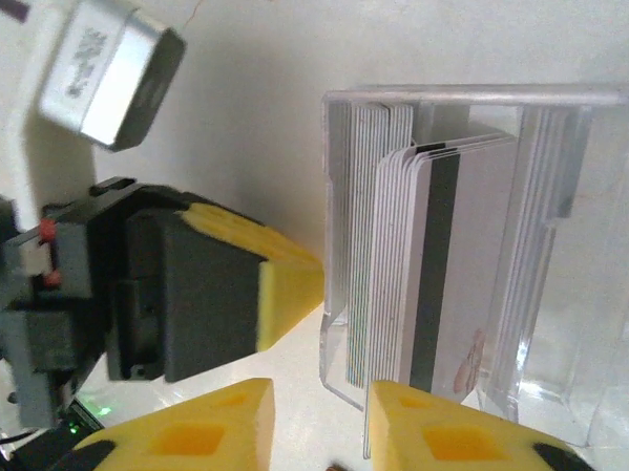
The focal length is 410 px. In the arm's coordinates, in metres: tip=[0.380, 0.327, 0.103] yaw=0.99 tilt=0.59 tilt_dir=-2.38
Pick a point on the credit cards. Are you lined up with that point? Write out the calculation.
Credit cards: at (401, 270)
Where the gripper would land: (375, 343)
Gap right in the image ≈ 0.005 m
Gap up in the image ≈ 0.024 m
Image right, in the arm's axes = (cos(yaw), sin(yaw)) = (cos(0.99), sin(0.99)) = (0.549, 0.836)
Image up, in the arm's axes = (-sin(yaw), cos(yaw)) = (-0.836, 0.549)
Move = gap right × image right + gap up × image up = 0.005 × (0.549, 0.836) + 0.024 × (-0.836, 0.549) = (-0.017, 0.017) m
Goal = tip + move = (0.380, 0.327) + (-0.017, 0.017) = (0.363, 0.344) m
Distance to move = √((-0.017)² + 0.017²) = 0.024 m
Lined up (within 0.02 m)? 0.024 ≥ 0.02, so no
